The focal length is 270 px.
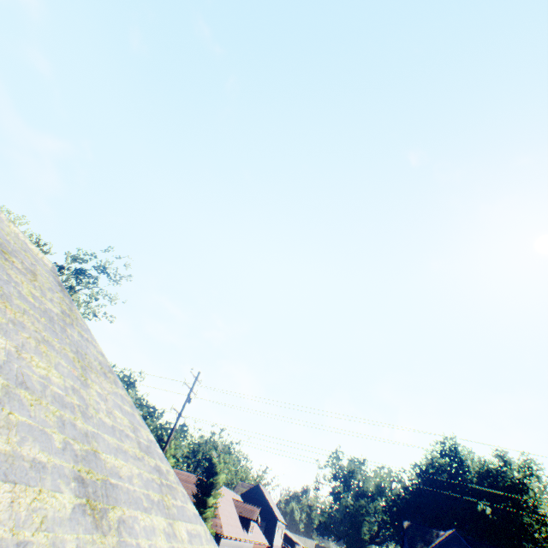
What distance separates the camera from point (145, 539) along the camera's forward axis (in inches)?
140

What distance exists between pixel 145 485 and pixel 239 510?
44985 mm

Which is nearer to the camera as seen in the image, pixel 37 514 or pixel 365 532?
pixel 37 514

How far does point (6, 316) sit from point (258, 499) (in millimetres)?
67178

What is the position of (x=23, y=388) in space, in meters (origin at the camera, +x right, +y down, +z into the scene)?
(-2.84, 1.29, 3.10)

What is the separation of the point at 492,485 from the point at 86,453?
72792 millimetres

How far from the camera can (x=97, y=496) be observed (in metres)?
3.19

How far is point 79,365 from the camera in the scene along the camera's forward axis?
4668mm

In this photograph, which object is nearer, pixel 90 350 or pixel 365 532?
pixel 90 350

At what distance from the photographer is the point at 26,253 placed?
5.39 m

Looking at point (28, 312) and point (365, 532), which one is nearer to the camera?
point (28, 312)

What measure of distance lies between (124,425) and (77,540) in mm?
2505

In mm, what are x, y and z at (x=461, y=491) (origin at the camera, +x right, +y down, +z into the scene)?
(35069, 40660, 51125)

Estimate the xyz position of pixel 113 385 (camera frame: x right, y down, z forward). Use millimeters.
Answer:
(-3230, 2248, 5512)

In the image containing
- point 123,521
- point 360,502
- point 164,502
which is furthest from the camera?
point 360,502

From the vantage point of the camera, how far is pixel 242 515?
37500mm

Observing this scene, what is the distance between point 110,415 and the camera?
4.63m

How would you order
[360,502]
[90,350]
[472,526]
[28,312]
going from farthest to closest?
[360,502]
[472,526]
[90,350]
[28,312]

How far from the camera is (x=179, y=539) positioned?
4.37m

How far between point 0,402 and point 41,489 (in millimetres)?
916

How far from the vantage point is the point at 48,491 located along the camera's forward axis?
2.61 metres

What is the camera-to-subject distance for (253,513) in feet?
124

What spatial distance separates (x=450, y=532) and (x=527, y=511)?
19.7m
